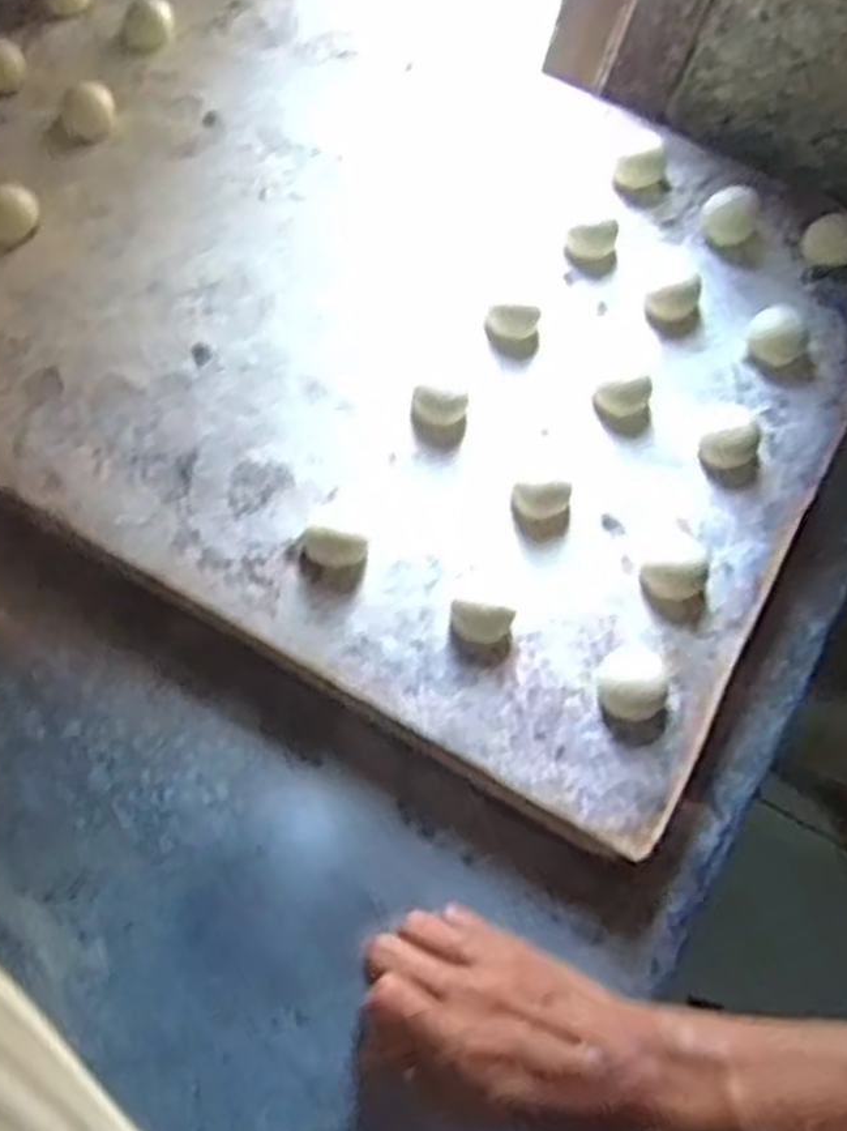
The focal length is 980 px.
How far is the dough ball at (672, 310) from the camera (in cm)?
55.5
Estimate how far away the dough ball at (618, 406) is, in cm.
53.8
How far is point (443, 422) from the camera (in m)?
0.53
